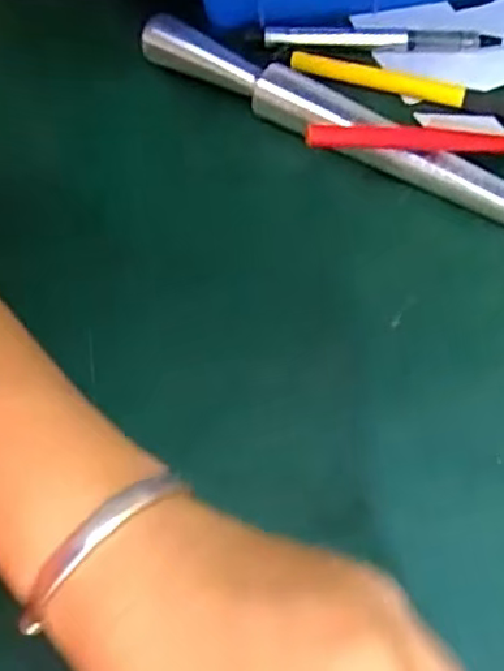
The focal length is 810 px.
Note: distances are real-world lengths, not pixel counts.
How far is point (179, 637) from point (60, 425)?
0.251 feet

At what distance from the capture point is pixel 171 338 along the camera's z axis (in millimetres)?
337

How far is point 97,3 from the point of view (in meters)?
0.401

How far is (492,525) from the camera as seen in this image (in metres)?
0.279

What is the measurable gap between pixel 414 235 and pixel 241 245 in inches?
2.88

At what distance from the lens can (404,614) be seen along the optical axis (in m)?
0.203

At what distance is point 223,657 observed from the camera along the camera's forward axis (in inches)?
7.31

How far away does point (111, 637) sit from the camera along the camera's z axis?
0.640 ft

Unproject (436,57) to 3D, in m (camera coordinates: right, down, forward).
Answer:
(0.087, -0.130, 0.374)

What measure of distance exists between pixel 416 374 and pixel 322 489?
5.8cm

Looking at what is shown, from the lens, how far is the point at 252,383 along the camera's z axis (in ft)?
1.050

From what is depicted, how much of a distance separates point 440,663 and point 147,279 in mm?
206

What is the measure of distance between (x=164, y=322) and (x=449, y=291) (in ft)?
0.385

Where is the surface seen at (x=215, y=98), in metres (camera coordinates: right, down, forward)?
(-0.016, -0.108, 0.375)

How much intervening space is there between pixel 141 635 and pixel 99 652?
11 millimetres

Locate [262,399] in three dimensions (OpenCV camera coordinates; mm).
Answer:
(5, 25, 317)

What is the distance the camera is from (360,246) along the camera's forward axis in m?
0.336

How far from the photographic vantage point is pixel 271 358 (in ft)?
1.055
